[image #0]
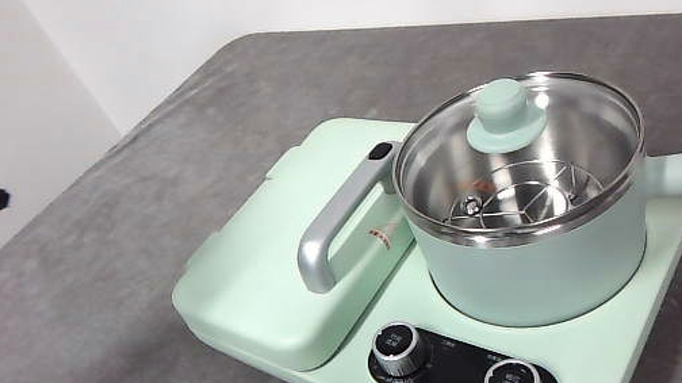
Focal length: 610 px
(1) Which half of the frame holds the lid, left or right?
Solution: right
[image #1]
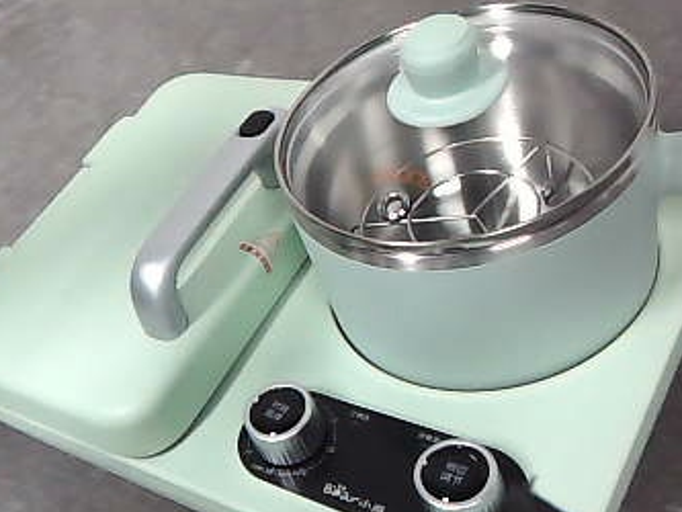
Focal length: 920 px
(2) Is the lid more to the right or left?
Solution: right
